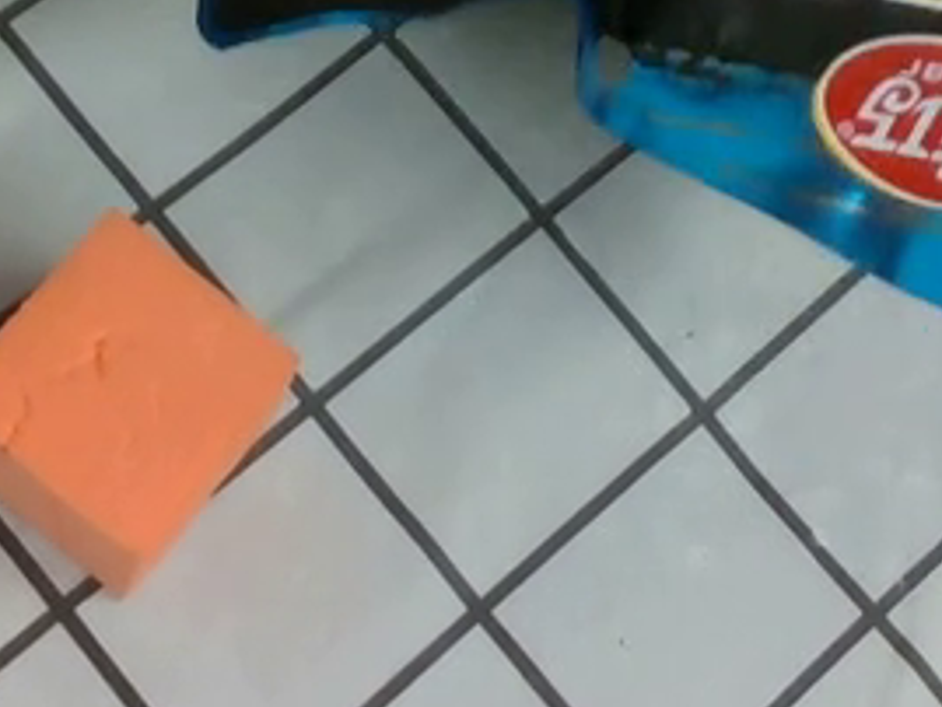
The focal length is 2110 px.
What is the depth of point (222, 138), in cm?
33.0
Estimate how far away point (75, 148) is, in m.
0.33
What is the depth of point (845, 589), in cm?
31.8
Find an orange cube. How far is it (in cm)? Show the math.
Position in the image: (131, 383)
Edge pixels: (17, 512), (209, 285)
Apparent size = √((209 − 17)² + (512 − 285)²) = 297 px
Actual size ≈ 4.2 cm
Depth = focal length × actual size ÷ apparent size = 2110 × 4.2 ÷ 297 = 29.8 cm
